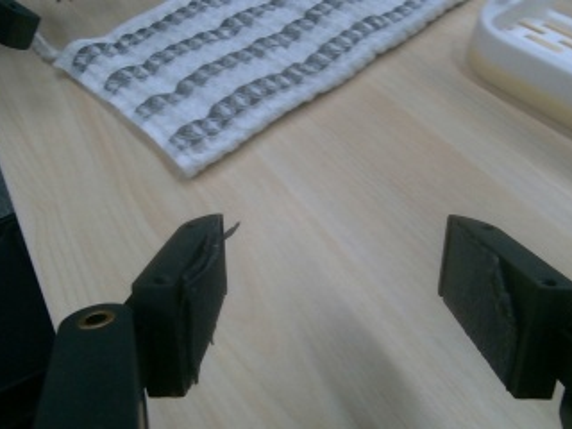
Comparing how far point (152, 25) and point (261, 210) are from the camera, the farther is point (152, 25).
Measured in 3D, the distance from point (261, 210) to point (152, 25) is 16.2 cm.
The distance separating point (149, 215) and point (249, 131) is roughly 6.3 cm.
